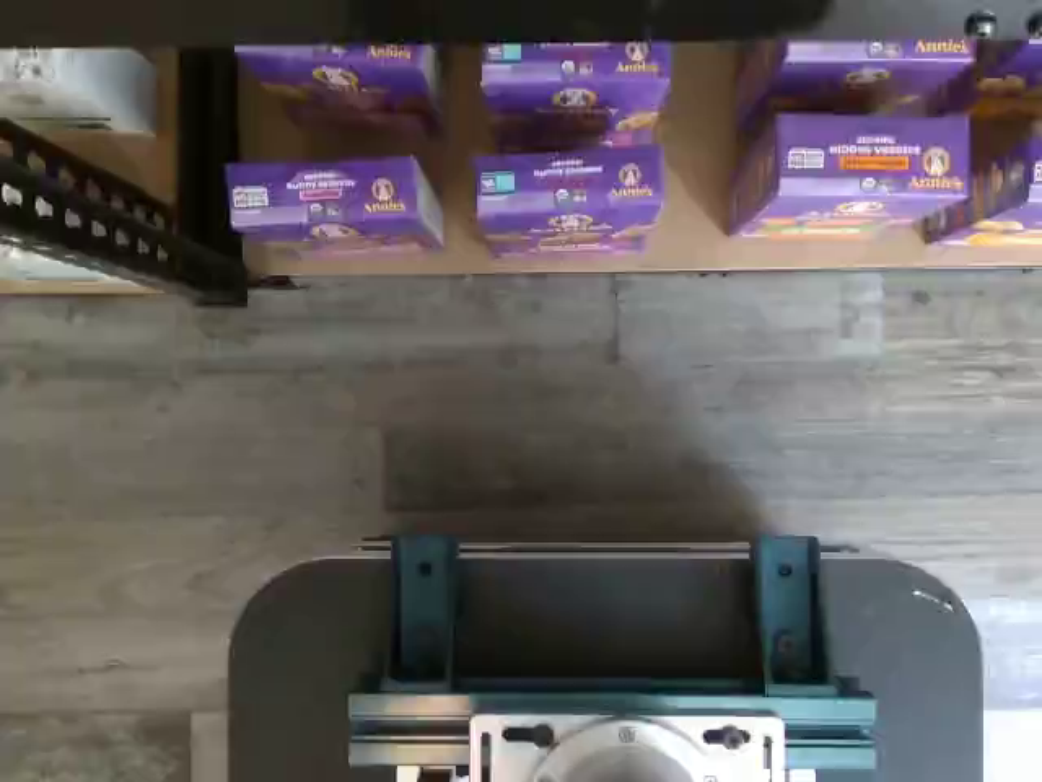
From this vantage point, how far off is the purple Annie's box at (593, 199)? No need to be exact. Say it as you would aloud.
twenty-nine inches
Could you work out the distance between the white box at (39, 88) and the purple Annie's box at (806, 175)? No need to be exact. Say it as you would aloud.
twenty-three inches
